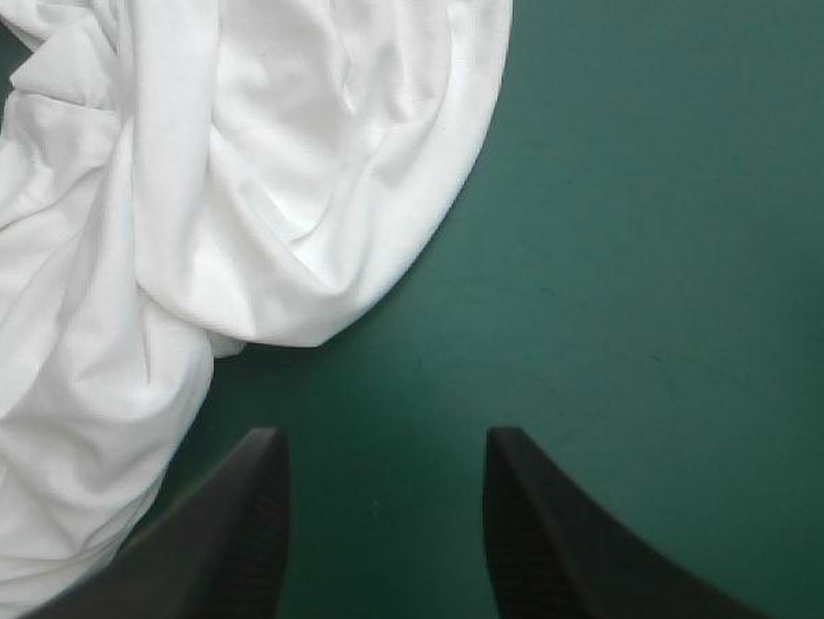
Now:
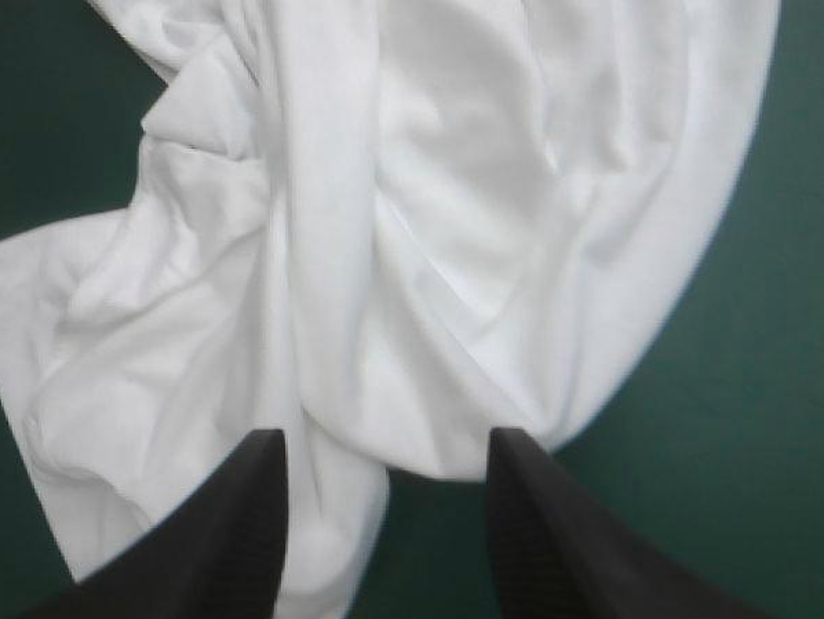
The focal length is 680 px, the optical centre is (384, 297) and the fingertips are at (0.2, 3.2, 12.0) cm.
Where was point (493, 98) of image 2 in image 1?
[306, 59]
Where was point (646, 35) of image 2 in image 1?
[419, 25]
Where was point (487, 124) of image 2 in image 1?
[301, 79]
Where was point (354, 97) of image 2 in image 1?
[196, 50]
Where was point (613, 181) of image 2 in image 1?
[396, 127]
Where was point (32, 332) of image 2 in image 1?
out of view
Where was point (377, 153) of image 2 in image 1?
[214, 100]
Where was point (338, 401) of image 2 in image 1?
[168, 276]
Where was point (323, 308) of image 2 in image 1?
[159, 200]
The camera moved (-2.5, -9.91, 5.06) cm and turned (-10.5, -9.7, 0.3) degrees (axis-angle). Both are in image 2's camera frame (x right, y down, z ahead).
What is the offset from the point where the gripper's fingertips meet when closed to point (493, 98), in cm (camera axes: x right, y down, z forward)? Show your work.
Same point in image 1: (306, 59)
Lens distortion: small
With the camera's turn undone = (306, 59) rotated by (10.5, 9.7, -0.3) degrees = (418, -91)
Disparity in y = -91 - 98 = -189 px
Pixels from centre = -91 - 297 = -388 px
Depth = (focal length · move down - pixels from centre · move ahead) / disparity = (680 · (-9.91) - (-388) · 5.06) / (-189) = (-6738.8 - (-1963.28)) / (-189) = -4775.52 / (-189) = 25.3 cm
Right of the camera = (x - centre x) · depth / focal length = (493 - 384) · 25.3 / 680 = 4.1 cm
Down from the camera = (y - centre y) · depth / focal length = (98 - 297) · 25.3 / 680 = -7.4 cm
From the fingertips = (right, down, depth) - fingertips = (4.1, -7.4, 25.3) - (0.2, 3.2, 12.0) = (3.9, -10.6, 13.3) cm
Between the fingers? no
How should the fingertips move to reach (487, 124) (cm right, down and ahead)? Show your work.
Same point in image 1: (301, 79)
Lens distortion: small
With the camera's turn undone = (301, 79) rotated by (10.5, 9.7, -0.3) degrees = (413, -67)
Disparity in y = -67 - 124 = -191 px
Pixels from centre = -67 - 297 = -364 px
Depth = (focal length · move down - pixels from centre · move ahead) / disparity = (680 · (-9.91) - (-364) · 5.06) / (-191) = (-6738.8 - (-1841.84)) / (-191) = -4896.96 / (-191) = 25.6 cm
Right of the camera = (x - centre x) · depth / focal length = (487 - 384) · 25.6 / 680 = 3.9 cm
Down from the camera = (y - centre y) · depth / focal length = (124 - 297) · 25.6 / 680 = -6.5 cm
From the fingertips = (right, down, depth) - fingertips = (3.9, -6.5, 25.6) - (0.2, 3.2, 12.0) = (3.7, -9.7, 13.6) cm
Between the fingers? no
